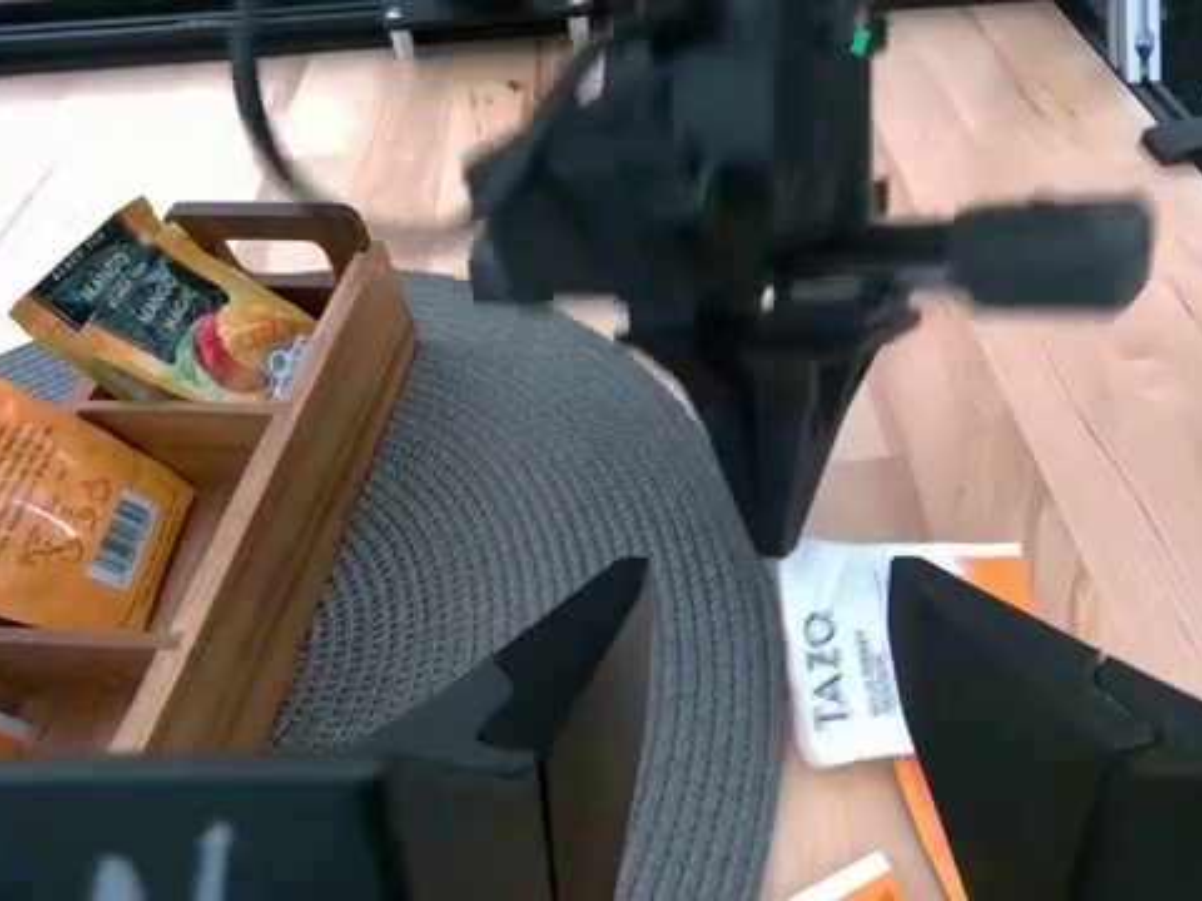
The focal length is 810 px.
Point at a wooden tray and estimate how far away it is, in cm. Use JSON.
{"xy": [174, 689], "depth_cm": 19.3}
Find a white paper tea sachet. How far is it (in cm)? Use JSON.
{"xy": [830, 574], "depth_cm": 26.5}
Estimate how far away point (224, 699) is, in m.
0.211
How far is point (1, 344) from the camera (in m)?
0.342
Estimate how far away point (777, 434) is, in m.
0.223
